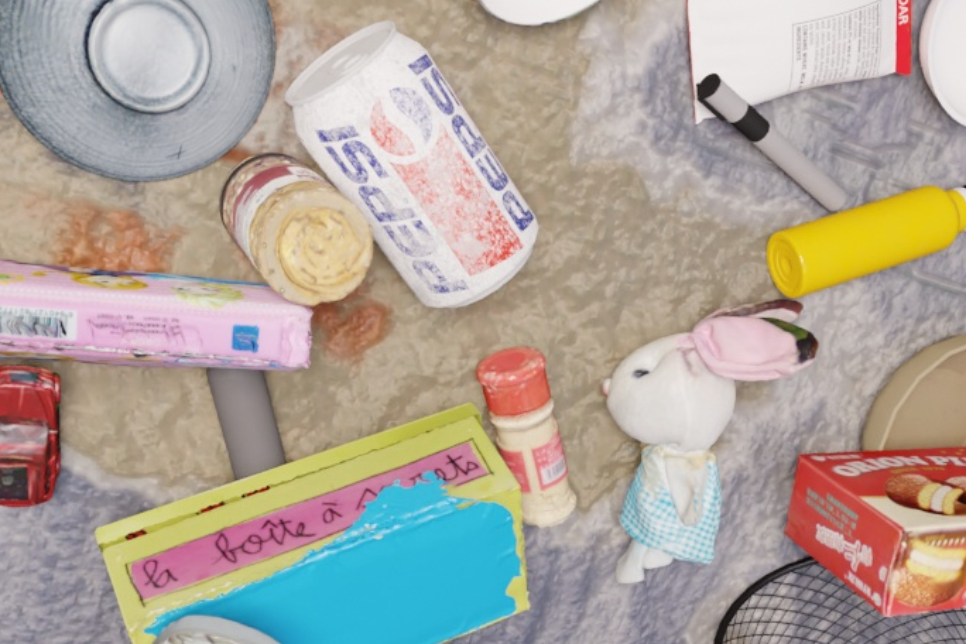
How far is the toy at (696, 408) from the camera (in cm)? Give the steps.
Opposite edges: (765, 301), (623, 583)
Physical size ≈ 19.6 cm
Apparent size = √((765 − 623)² + (583 − 301)²) = 316 px
Focal length ≈ 1300 px
Depth = focal length × physical size ÷ apparent size = 1300 × 19.6 ÷ 316 = 80.6 cm
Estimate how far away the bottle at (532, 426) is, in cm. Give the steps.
Opposite edges: (506, 349), (550, 526)
Physical size ≈ 11.0 cm
Apparent size = √((550 − 506)² + (526 − 349)²) = 182 px
Depth = focal length × physical size ÷ apparent size = 1300 × 11.0 ÷ 182 = 78.6 cm
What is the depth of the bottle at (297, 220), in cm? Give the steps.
Opposite edges: (235, 168), (356, 290)
Physical size ≈ 8.6 cm
Apparent size = √((356 − 235)² + (290 − 168)²) = 172 px
Depth = focal length × physical size ÷ apparent size = 1300 × 8.6 ÷ 172 = 65.0 cm
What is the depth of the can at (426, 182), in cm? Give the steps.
Opposite edges: (330, 48), (497, 291)
Physical size ≈ 15.3 cm
Apparent size = √((497 − 330)² + (291 − 48)²) = 295 px
Depth = focal length × physical size ÷ apparent size = 1300 × 15.3 ÷ 295 = 67.4 cm
